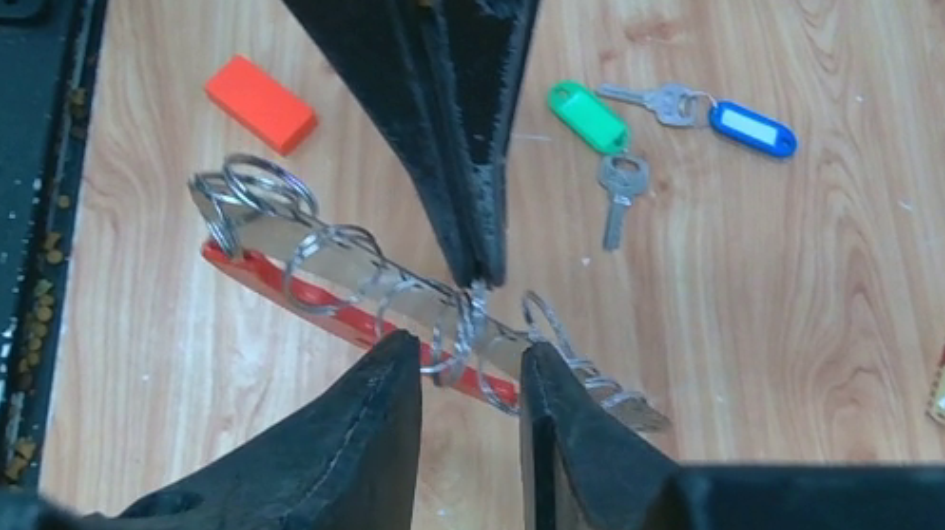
To line the gripper up with the blue-tagged silver key @ x=736, y=120, it needs to move 12.6cm right.
Looking through the camera, the blue-tagged silver key @ x=736, y=120 is about 41.9cm away.
